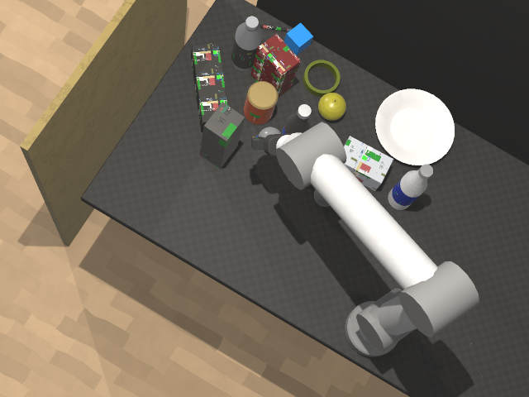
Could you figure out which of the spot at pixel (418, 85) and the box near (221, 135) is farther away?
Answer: spot at pixel (418, 85)
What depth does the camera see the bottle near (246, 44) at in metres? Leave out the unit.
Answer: 2.1
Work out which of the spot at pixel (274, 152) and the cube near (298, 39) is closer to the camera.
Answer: spot at pixel (274, 152)
